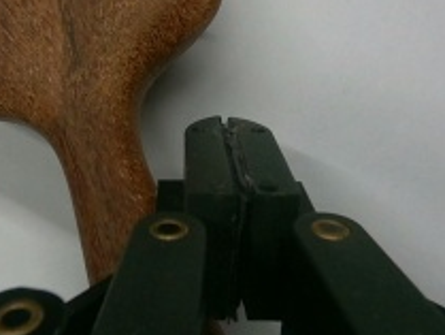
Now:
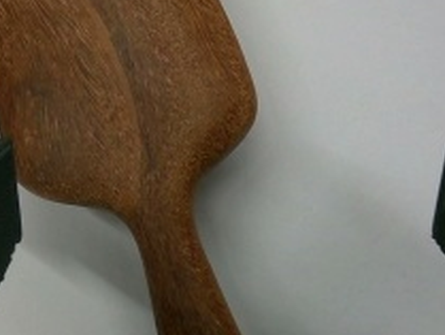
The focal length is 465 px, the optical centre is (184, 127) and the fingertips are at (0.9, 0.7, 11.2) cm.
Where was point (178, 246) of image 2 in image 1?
[114, 167]
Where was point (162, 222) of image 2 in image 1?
[92, 137]
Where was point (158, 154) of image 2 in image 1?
[86, 47]
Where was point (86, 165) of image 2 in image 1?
out of view
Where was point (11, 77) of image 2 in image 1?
out of view
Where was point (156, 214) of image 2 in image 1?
[84, 126]
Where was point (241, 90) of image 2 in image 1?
out of view
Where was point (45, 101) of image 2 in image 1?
out of view
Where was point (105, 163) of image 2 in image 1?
[15, 60]
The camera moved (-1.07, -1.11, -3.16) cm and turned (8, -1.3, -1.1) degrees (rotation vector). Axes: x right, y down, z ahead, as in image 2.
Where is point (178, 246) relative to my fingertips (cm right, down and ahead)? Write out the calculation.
In image 1: (114, 167)
Lens distortion: small
With the camera's turn undone = (114, 167) rotated by (-8, 1.3, 1.1) degrees = (122, 232)
Disparity in x = 122 - 178 = -56 px
Pixels from centre = 122 - 184 = -62 px
Depth = (focal length × move right - pixels from centre × move ahead) / disparity = (465 × (-1.07) - (-62) × (-3.16)) / (-56) = (-497.55 - 195.92) / (-56) = -693.47 / (-56) = 12.4 cm
Right of the camera = (x - centre x) × depth / focal length = (178 - 184) × 12.4 / 465 = -0.2 cm
Down from the camera = (y - centre y) × depth / focal length = (246 - 127) × 12.4 / 465 = 3.2 cm
From the fingertips = (right, down, depth) - fingertips = (-0.2, 3.2, 12.4) - (0.9, 0.7, 11.2) = (-1.1, 2.5, 1.2) cm
Between the fingers? no
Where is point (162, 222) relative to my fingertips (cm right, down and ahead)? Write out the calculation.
In image 1: (92, 137)
Lens distortion: small
With the camera's turn undone = (92, 137) rotated by (-8, 1.3, 1.1) degrees = (101, 201)
Disparity in x = 101 - 162 = -61 px
Pixels from centre = 101 - 184 = -83 px
Depth = (focal length × move right - pixels from centre × move ahead) / disparity = (465 × (-1.07) - (-83) × (-3.16)) / (-61) = (-497.55 - 262.28) / (-61) = -759.83 / (-61) = 12.5 cm
Right of the camera = (x - centre x) × depth / focal length = (162 - 184) × 12.5 / 465 = -0.6 cm
Down from the camera = (y - centre y) × depth / focal length = (222 - 127) × 12.5 / 465 = 2.6 cm
From the fingertips = (right, down, depth) - fingertips = (-0.6, 2.6, 12.5) - (0.9, 0.7, 11.2) = (-1.5, 1.9, 1.3) cm
Between the fingers? no
